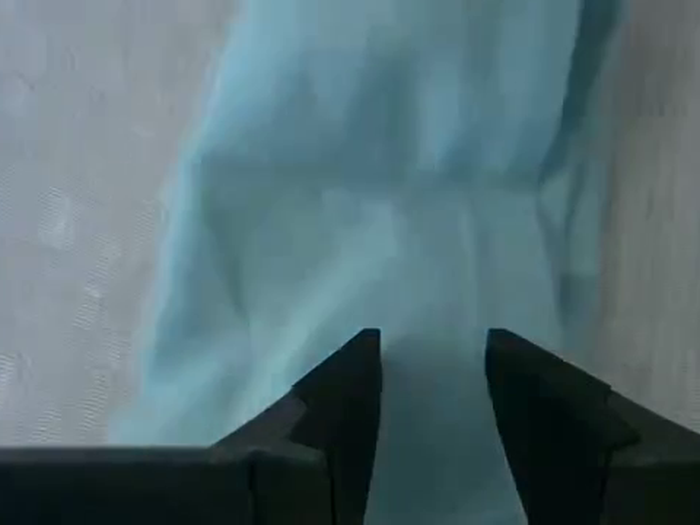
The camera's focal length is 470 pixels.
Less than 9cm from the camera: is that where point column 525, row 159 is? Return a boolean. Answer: False
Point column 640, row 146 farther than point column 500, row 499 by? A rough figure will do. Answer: 2cm
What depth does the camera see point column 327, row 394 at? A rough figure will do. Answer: 7cm
